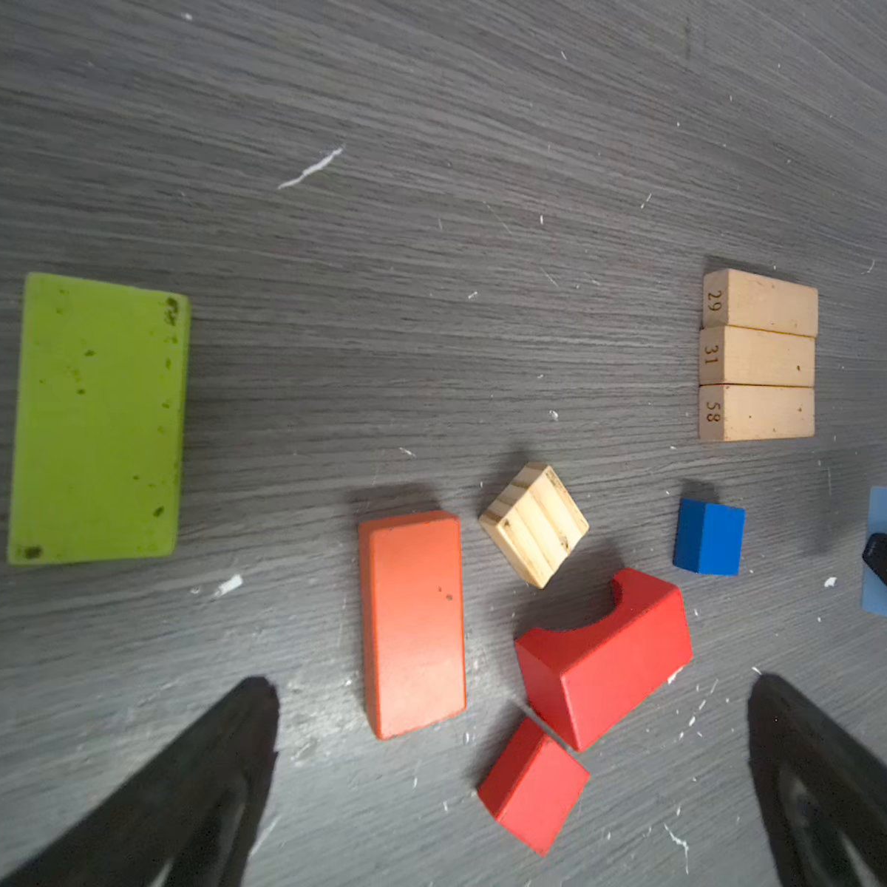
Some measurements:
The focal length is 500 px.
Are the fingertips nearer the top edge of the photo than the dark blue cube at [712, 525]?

no

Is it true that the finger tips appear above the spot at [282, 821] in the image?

yes

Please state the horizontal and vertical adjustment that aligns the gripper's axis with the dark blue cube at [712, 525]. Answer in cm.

9.5 right / 5.0 down

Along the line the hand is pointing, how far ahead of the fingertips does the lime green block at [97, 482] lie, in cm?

3.5

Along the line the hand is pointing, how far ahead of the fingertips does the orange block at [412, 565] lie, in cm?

5.5

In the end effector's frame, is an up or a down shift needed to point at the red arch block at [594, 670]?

down

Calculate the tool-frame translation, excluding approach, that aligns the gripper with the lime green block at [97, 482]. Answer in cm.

9.3 left / 2.6 up

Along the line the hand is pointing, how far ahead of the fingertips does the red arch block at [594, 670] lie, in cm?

5.4

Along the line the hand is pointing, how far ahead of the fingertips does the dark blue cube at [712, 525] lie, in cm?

11.7

